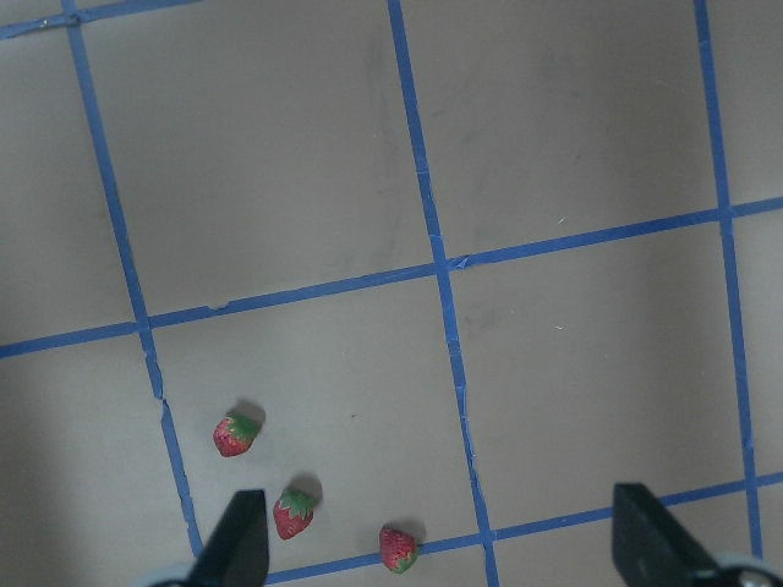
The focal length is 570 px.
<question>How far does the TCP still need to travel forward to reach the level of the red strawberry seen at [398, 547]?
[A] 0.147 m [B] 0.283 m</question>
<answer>B</answer>
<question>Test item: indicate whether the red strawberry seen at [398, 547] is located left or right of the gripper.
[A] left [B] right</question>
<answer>A</answer>
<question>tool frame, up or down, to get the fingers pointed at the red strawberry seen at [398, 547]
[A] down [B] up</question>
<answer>A</answer>
